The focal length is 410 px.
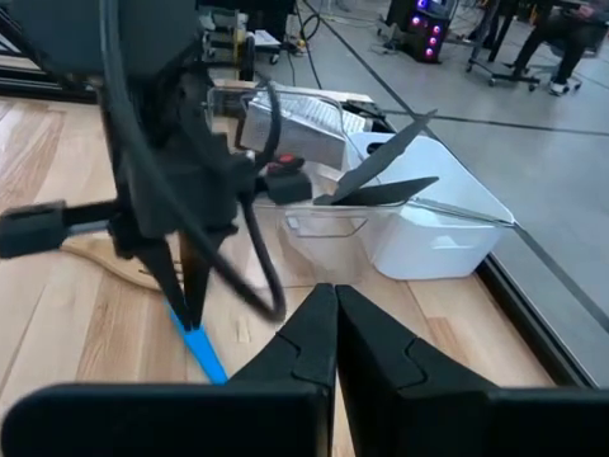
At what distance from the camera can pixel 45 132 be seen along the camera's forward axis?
54.4 cm

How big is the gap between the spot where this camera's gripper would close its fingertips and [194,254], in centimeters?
16.9

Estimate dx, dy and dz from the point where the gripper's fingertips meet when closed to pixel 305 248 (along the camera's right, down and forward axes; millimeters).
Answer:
(-8, -1, 271)

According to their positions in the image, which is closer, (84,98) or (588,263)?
(84,98)

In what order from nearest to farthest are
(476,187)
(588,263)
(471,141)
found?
(476,187)
(588,263)
(471,141)

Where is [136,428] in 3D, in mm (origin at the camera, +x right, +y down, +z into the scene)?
(-14, 17, 34)

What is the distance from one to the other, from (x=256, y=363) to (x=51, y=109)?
2.214 ft

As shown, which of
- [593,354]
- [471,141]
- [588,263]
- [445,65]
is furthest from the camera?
[445,65]

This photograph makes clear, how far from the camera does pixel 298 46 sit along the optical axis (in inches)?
167.63

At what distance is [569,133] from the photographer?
3870 millimetres

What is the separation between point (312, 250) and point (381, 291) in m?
0.097

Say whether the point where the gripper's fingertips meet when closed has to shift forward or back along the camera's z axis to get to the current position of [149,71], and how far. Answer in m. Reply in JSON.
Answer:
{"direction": "forward", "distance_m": 0.063}

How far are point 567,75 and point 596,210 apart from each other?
2417 millimetres

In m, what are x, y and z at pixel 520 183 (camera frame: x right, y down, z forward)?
(1.491, -0.311, 2.863)

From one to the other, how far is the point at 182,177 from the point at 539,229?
2634 mm

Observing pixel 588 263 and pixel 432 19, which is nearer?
pixel 588 263

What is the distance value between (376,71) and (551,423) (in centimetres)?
452.8

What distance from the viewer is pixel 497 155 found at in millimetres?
3163

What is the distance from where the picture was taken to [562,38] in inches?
166.28

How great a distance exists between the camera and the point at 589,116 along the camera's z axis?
14.144 feet

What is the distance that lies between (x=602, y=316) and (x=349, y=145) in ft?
6.421

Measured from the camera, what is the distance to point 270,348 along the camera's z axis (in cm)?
7.0

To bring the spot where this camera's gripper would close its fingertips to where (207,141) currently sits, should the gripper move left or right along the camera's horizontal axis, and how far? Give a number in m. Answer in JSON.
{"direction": "left", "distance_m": 0.060}

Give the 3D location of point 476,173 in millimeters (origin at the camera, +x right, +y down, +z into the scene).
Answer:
(1177, -378, 2844)

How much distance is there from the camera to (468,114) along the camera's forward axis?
367.4cm

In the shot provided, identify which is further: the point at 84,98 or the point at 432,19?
the point at 432,19

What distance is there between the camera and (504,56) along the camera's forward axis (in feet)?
16.125
